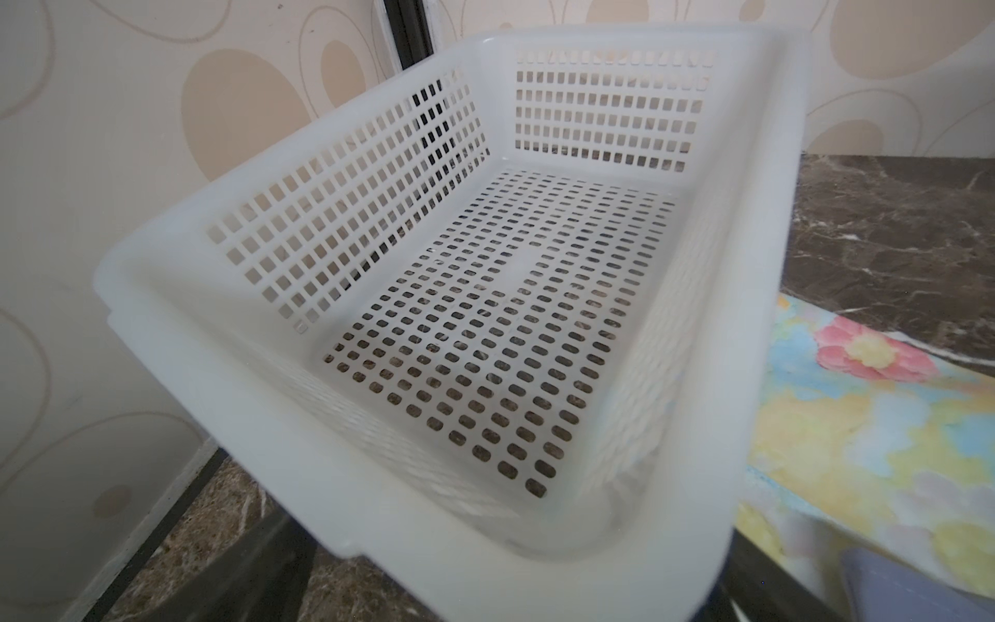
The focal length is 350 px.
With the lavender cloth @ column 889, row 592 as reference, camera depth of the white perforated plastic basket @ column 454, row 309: farther.
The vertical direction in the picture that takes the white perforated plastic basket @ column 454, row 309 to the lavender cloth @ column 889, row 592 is down.
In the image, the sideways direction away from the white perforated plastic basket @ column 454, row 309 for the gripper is right.
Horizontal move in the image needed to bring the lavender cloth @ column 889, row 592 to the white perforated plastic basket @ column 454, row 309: left.
